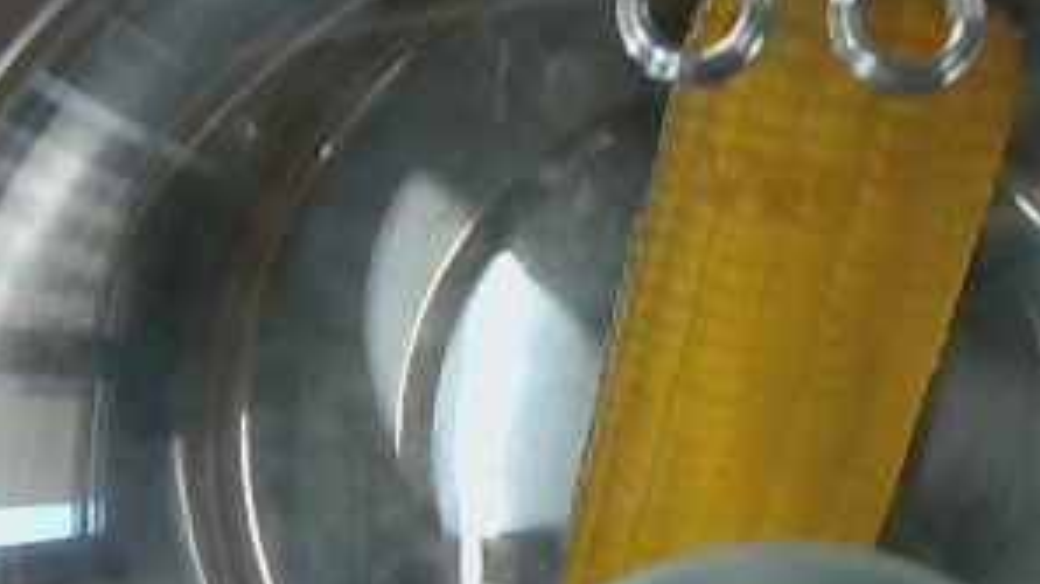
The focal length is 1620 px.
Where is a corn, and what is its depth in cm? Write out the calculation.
Position in the image: (814, 215)
Edges: (631, 259), (938, 355)
Apparent size = √((938 − 631)² + (355 − 259)²) = 322 px
Actual size ≈ 4.7 cm
Depth = focal length × actual size / apparent size = 1620 × 4.7 / 322 = 23.6 cm
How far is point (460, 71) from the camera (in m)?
0.247
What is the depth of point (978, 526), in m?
0.295
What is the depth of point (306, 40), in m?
0.200
